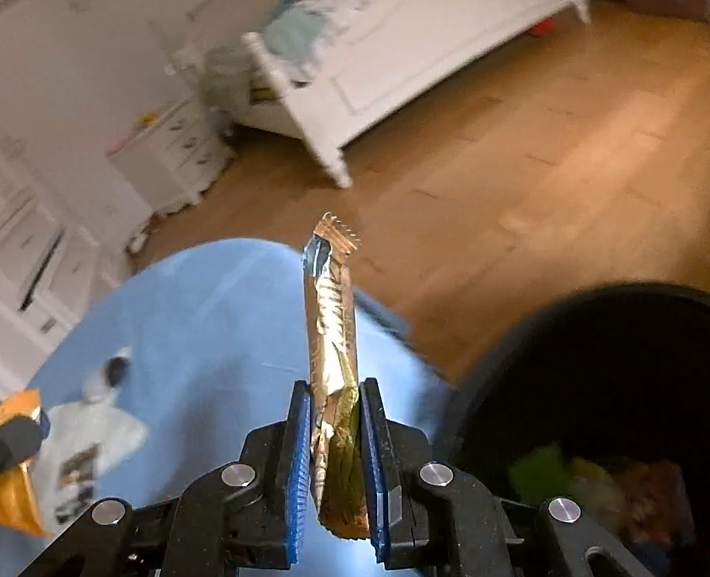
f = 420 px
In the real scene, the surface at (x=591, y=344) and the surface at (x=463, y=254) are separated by 766mm, point to point.
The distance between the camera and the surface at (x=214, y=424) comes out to 232mm.
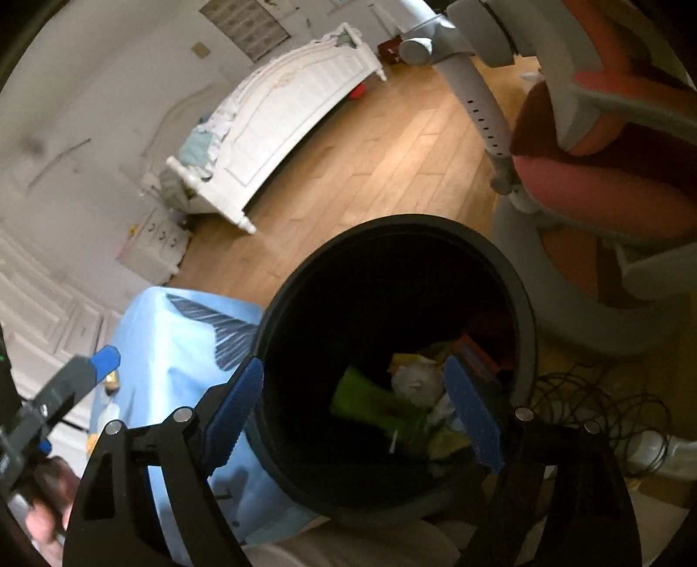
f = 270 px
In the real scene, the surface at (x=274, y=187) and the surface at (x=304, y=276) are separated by 1646mm, point to point.
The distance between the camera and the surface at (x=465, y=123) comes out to 992mm.
